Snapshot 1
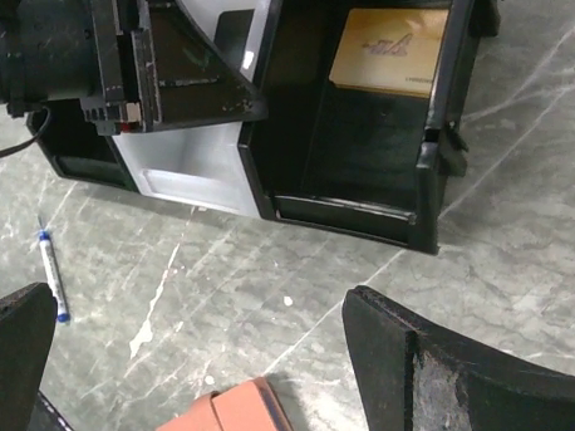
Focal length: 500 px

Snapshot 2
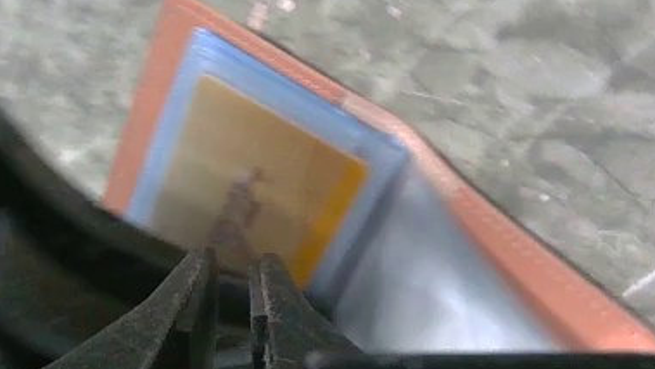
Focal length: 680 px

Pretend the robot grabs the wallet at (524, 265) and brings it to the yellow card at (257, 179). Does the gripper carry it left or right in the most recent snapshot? left
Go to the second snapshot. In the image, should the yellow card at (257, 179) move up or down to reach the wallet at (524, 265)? down
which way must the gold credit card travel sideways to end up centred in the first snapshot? left
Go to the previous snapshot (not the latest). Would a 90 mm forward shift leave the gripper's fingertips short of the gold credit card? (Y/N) Y
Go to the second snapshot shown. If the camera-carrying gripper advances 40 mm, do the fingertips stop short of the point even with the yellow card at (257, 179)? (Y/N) Y
